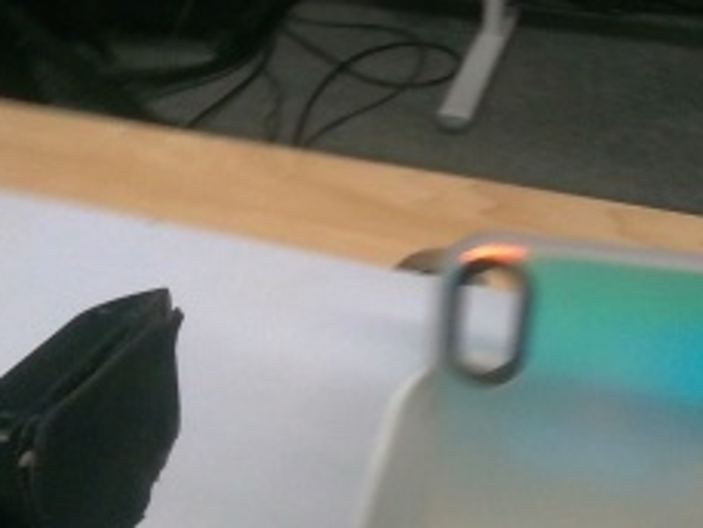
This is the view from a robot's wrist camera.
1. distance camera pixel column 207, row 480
Approx. 260 mm
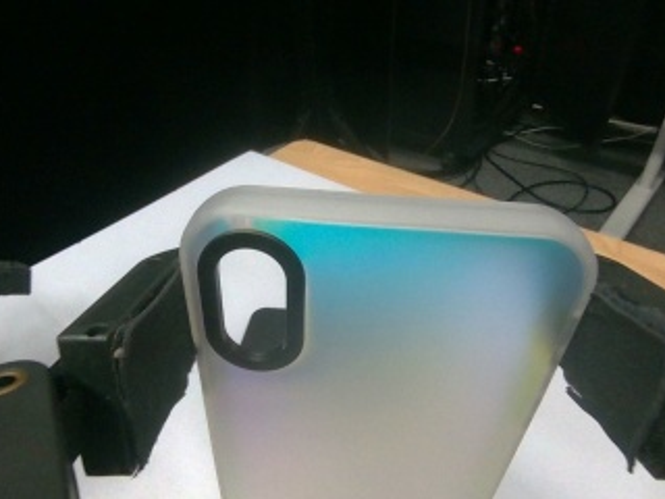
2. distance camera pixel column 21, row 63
Approx. 897 mm
